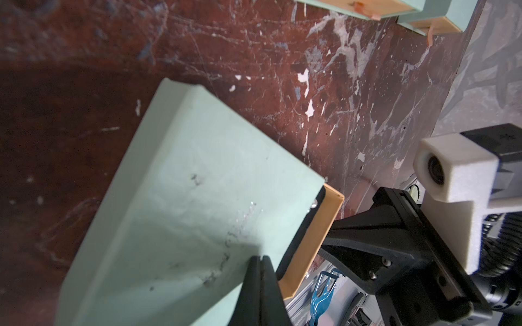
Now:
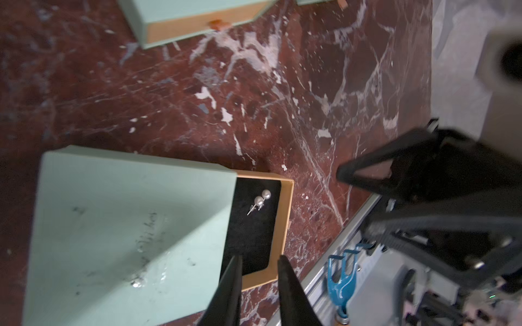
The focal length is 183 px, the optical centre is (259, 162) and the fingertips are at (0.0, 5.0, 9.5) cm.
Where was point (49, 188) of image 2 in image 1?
[183, 139]
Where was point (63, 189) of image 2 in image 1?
[195, 146]
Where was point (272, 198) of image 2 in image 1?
[315, 208]
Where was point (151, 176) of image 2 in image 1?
[272, 159]
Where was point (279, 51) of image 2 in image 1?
[368, 62]
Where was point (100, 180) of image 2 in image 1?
[231, 148]
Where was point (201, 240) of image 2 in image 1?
[273, 242]
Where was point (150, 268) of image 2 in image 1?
[226, 267]
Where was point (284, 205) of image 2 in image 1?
[325, 219]
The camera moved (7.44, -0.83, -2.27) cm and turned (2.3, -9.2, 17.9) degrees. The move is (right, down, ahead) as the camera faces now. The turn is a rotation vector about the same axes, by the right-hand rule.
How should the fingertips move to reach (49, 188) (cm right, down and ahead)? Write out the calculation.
Match in image 1: (183, 139)
Lens distortion: small
With the camera's turn undone = (183, 139) rotated by (-2.3, 9.2, -17.9) degrees = (213, 166)
Parallax in x = 213 - 49 = 164 px
Pixels from centre = 213 - 259 = -46 px
Depth = (focal length · move right - pixels from centre · move ahead) / parallax = (183 · 7.44 - (-46) · (-2.27)) / 164 = (1361.52 - 104.42) / 164 = 1257.1 / 164 = 7.7 cm
Right of the camera = (x - centre x) · depth / focal length = (49 - 259) · 7.7 / 183 = -8.8 cm
Down from the camera = (y - centre y) · depth / focal length = (188 - 162) · 7.7 / 183 = 1.1 cm
From the fingertips = (right, down, depth) - fingertips = (-8.8, 1.1, 7.7) - (0.0, 5.0, 9.5) = (-8.8, -3.9, -1.8) cm
Between the fingers? no
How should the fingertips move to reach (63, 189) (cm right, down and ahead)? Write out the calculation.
Match in image 1: (195, 146)
Lens distortion: small
With the camera's turn undone = (195, 146) rotated by (-2.3, 9.2, -17.9) degrees = (225, 169)
Parallax in x = 225 - 63 = 162 px
Pixels from centre = 225 - 259 = -34 px
Depth = (focal length · move right - pixels from centre · move ahead) / parallax = (183 · 7.44 - (-34) · (-2.27)) / 162 = (1361.52 - 77.18) / 162 = 1284.34 / 162 = 7.9 cm
Right of the camera = (x - centre x) · depth / focal length = (63 - 259) · 7.9 / 183 = -8.5 cm
Down from the camera = (y - centre y) · depth / focal length = (189 - 162) · 7.9 / 183 = 1.2 cm
From the fingertips = (right, down, depth) - fingertips = (-8.5, 1.2, 7.9) - (0.0, 5.0, 9.5) = (-8.5, -3.8, -1.6) cm
Between the fingers? no
